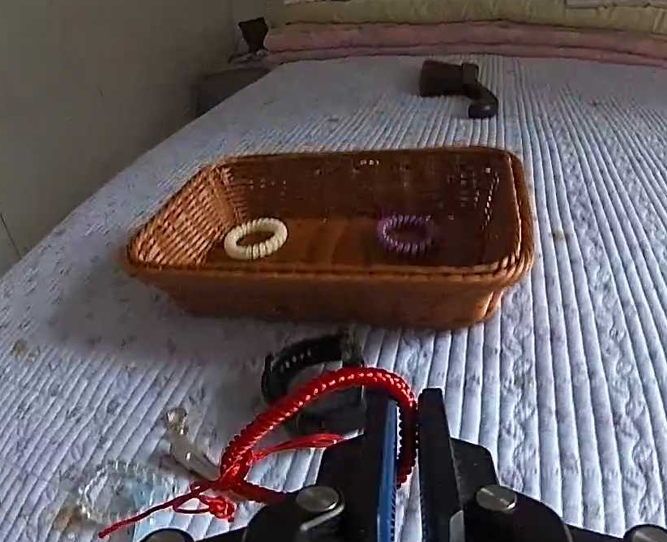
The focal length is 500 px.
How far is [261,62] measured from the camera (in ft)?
5.636

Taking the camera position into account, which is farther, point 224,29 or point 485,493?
point 224,29

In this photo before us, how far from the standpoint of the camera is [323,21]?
3.772 ft

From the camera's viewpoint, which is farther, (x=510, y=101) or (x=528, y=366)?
(x=510, y=101)

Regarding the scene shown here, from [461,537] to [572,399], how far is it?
0.730ft

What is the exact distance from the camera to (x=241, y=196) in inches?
18.71

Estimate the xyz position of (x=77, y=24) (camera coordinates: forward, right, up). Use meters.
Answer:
(1.232, -0.801, 0.727)

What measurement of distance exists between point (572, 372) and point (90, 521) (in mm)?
302

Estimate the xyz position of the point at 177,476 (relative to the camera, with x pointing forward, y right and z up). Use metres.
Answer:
(0.260, -0.093, -0.116)

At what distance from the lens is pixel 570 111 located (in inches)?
26.30

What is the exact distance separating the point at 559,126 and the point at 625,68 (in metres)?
0.510

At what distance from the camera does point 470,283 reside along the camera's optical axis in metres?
0.264

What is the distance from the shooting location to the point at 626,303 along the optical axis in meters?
0.311

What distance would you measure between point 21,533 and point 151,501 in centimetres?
9.8

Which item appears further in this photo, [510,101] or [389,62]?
[389,62]

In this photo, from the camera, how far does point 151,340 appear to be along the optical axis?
0.365m

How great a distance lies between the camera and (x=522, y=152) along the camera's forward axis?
547 mm
